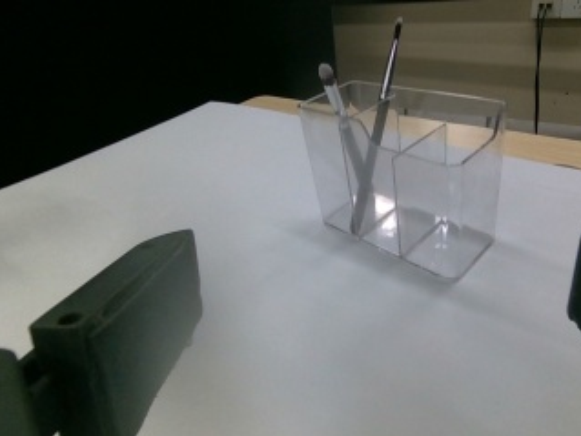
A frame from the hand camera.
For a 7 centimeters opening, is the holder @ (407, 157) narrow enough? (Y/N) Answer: N
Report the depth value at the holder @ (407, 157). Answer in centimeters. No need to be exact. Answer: Around 22 centimeters.
